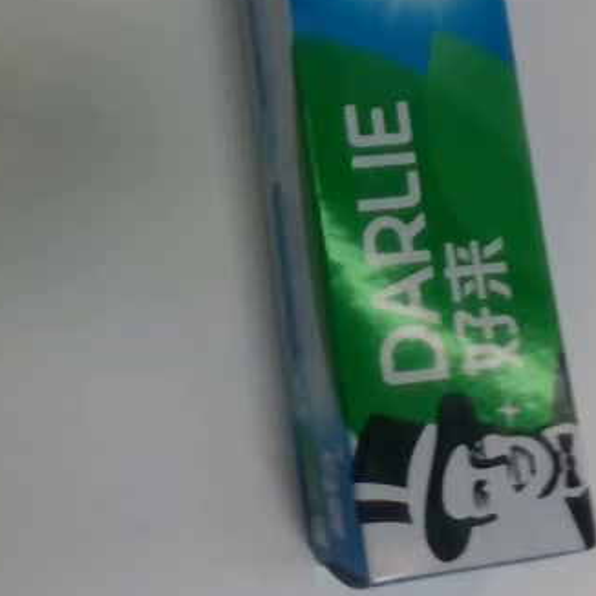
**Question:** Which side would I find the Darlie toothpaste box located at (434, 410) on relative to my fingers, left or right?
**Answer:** right

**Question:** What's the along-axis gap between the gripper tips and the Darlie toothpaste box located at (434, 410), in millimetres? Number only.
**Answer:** 109

